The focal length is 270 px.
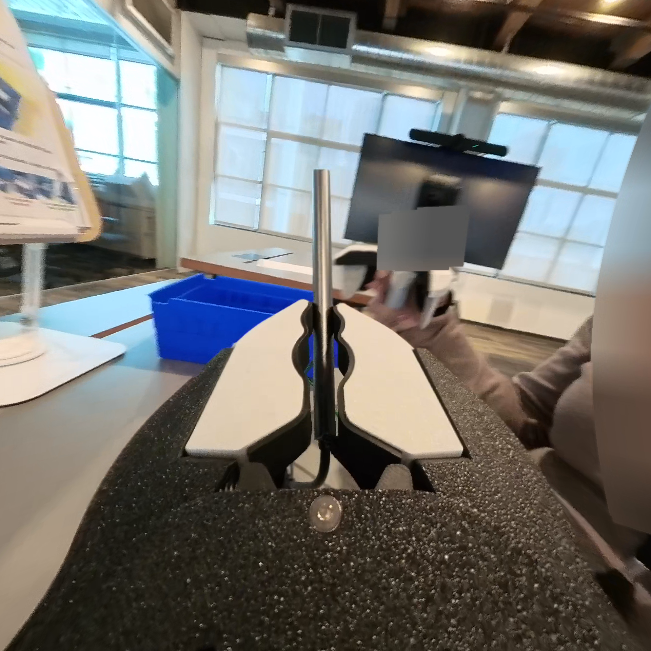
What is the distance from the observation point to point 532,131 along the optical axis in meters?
3.506

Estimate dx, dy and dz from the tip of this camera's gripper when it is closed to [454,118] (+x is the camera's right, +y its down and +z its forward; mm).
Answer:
(1592, -2539, 3226)

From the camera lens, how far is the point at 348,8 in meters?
3.019

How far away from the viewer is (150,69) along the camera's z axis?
3523 millimetres

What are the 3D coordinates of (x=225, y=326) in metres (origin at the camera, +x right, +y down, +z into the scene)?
(-0.147, 0.001, 0.401)

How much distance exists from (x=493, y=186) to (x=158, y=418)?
10.774ft

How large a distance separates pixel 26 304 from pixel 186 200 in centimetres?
427.4

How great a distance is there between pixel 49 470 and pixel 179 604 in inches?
11.58

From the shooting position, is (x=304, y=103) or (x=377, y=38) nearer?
(x=377, y=38)

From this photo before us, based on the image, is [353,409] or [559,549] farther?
[353,409]

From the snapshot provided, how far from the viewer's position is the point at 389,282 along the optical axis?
0.321 m

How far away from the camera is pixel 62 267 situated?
2.872 metres

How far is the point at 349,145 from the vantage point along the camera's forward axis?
379.6 centimetres

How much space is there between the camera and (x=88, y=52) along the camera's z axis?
359.8cm

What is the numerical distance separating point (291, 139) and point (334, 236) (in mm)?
1454

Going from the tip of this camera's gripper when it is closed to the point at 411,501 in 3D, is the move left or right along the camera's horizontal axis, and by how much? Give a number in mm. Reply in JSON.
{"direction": "right", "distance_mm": 17}

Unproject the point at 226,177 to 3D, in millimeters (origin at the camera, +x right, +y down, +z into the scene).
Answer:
(-1476, -2205, 4079)

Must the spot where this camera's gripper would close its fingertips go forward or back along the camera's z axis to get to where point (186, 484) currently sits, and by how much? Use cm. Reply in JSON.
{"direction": "back", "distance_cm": 8.7}

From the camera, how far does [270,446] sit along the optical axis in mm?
65

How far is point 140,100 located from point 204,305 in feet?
16.635

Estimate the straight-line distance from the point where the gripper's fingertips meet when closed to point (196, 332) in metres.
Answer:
0.323

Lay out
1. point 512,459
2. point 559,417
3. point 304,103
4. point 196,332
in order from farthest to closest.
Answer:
point 304,103 > point 196,332 > point 559,417 > point 512,459

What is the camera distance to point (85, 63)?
3.677 m

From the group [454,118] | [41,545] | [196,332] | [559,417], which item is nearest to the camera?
[41,545]

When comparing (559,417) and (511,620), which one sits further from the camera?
(559,417)

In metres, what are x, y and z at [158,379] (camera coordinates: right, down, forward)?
(-0.228, 0.073, 0.372)

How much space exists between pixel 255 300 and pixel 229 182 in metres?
4.278
